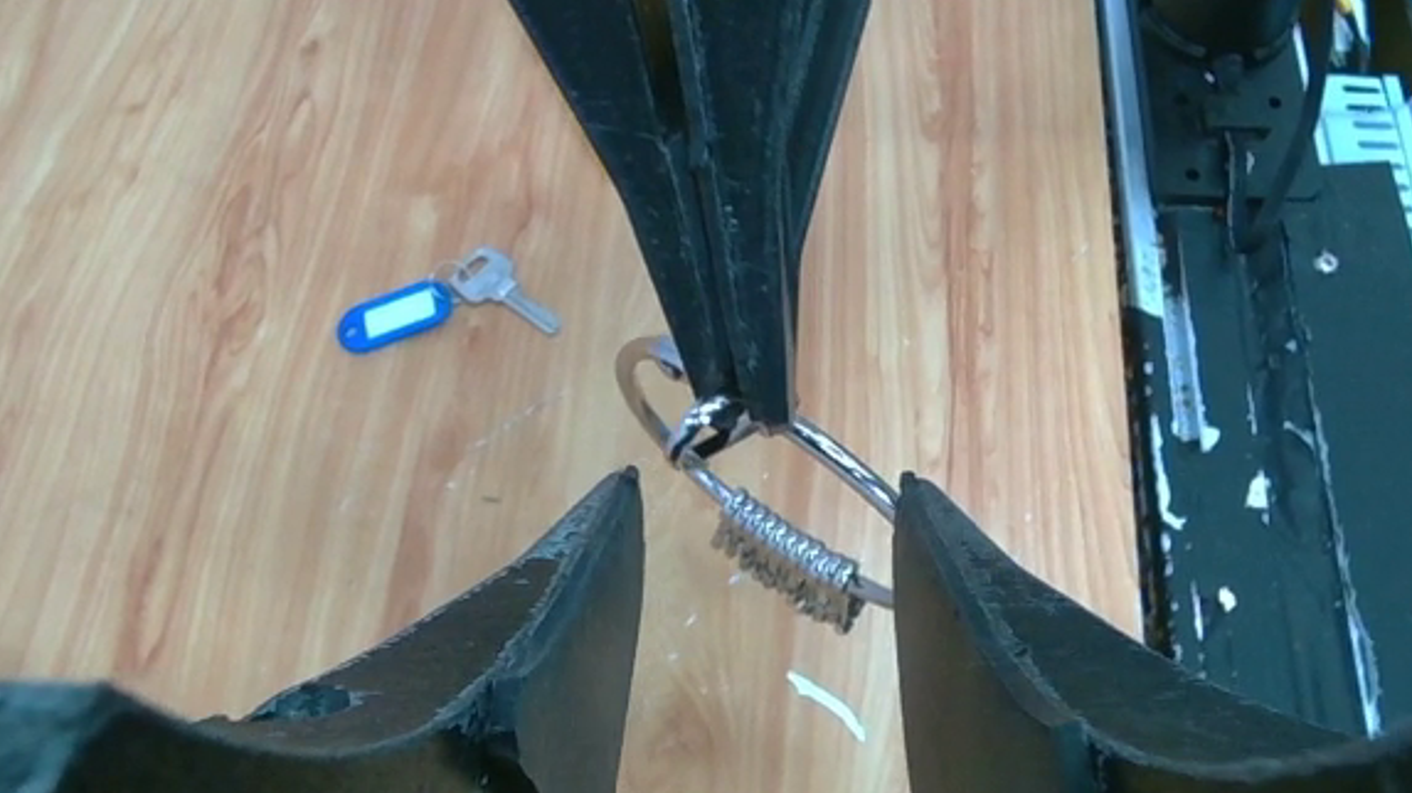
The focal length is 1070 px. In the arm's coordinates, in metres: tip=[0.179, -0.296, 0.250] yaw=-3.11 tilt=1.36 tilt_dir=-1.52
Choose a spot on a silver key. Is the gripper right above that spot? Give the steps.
Silver key: at (479, 277)
Spot straight below the gripper: (814, 740)
Error right in the picture ~ -0.137 m
Error up in the picture ~ 0.181 m
Picture right, in the arm's axes = (cos(yaw), sin(yaw)) = (cos(-3.11), sin(-3.11)) = (-1.000, -0.032)
Picture up, in the arm's axes = (-sin(yaw), cos(yaw)) = (0.032, -1.000)
Move = error right * picture right + error up * picture up = -0.137 * (-1.000, -0.032) + 0.181 * (0.032, -1.000) = (0.143, -0.177) m
New position = tip + move = (0.179, -0.296) + (0.143, -0.177) = (0.322, -0.473) m
Distance to move = sqrt(0.143**2 + (-0.177)**2) = 0.228 m
Lined up (within 0.02 m)? 0.228 >= 0.02, so no
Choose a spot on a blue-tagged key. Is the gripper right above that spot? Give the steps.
Blue-tagged key: at (400, 313)
Spot straight below the gripper: (814, 740)
Error right in the picture ~ -0.167 m
Error up in the picture ~ 0.163 m
Picture right, in the arm's axes = (cos(yaw), sin(yaw)) = (cos(-3.11), sin(-3.11)) = (-1.000, -0.032)
Picture up, in the arm's axes = (-sin(yaw), cos(yaw)) = (0.032, -1.000)
Move = error right * picture right + error up * picture up = -0.167 * (-1.000, -0.032) + 0.163 * (0.032, -1.000) = (0.172, -0.158) m
New position = tip + move = (0.179, -0.296) + (0.172, -0.158) = (0.351, -0.454) m
Distance to move = sqrt(0.172**2 + (-0.158)**2) = 0.234 m
Lined up (within 0.02 m)? 0.234 >= 0.02, so no
